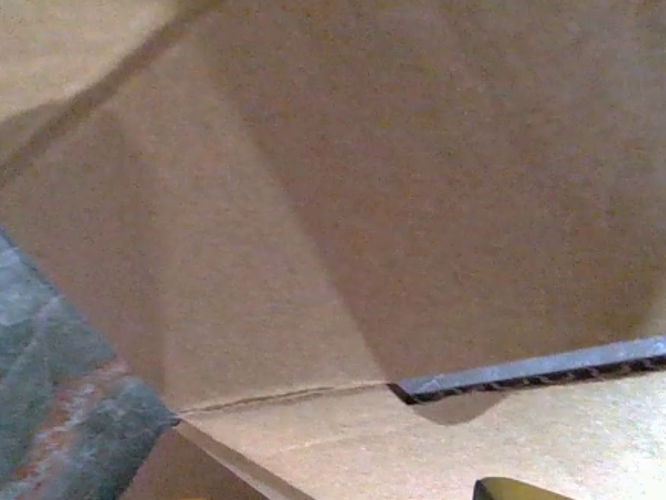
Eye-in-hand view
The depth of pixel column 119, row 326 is 4.4 inches.
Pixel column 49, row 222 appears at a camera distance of 4.1 inches.
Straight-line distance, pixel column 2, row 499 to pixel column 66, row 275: 1.6 inches.
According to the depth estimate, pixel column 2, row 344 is 4.1 inches from the camera.
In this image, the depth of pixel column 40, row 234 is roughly 4.1 inches.
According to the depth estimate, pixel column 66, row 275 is 4.3 inches from the camera.
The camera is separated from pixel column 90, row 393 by 4.4 inches.
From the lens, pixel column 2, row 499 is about 4.1 inches away.
